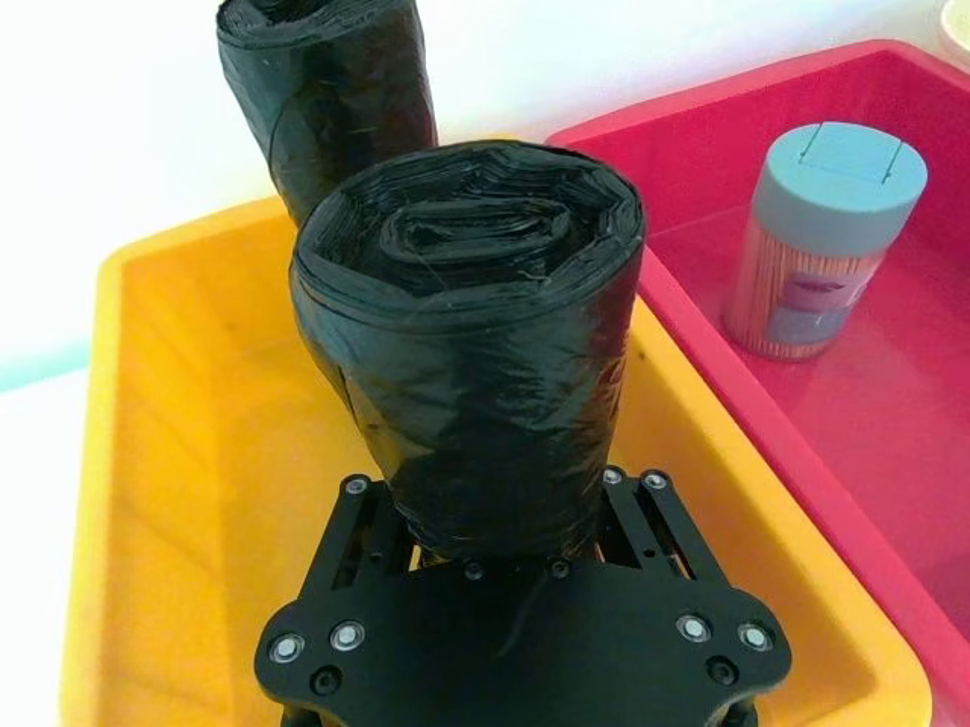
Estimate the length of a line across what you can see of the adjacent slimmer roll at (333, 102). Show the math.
Physical size ≈ 4.6 cm
Endpoints: (244, 115), (430, 90)
Size in pixels = √((430 − 244)² + (115 − 90)²) = 188 px
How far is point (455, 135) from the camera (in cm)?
27.1
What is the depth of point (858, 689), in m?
0.123
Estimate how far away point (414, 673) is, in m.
0.095
